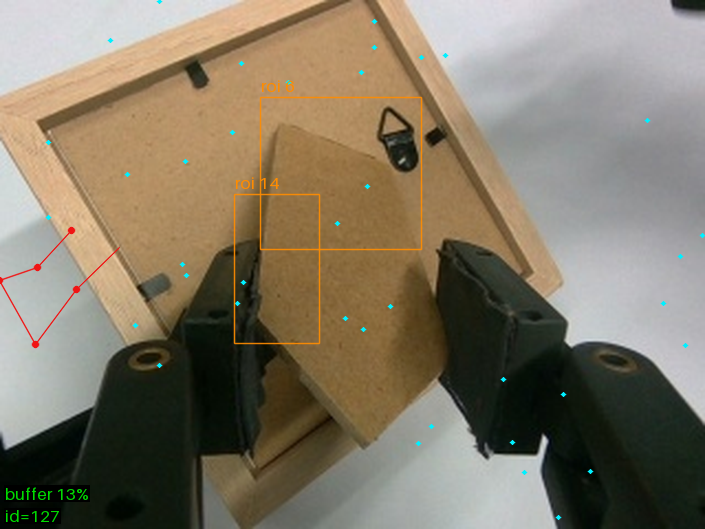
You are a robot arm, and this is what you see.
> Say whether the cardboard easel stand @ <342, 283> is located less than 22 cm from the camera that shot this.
Yes.
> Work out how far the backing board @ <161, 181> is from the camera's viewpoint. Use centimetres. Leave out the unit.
10.8
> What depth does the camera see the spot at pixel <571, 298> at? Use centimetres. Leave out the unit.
18.5
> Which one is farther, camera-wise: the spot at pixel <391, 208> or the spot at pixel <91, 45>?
spot at pixel <91, 45>
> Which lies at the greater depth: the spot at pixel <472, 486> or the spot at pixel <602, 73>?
spot at pixel <602, 73>
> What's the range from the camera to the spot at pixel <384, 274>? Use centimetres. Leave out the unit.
9.7
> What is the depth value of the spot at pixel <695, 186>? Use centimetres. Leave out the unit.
21.9
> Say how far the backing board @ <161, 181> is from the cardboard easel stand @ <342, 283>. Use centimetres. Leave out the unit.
5.1
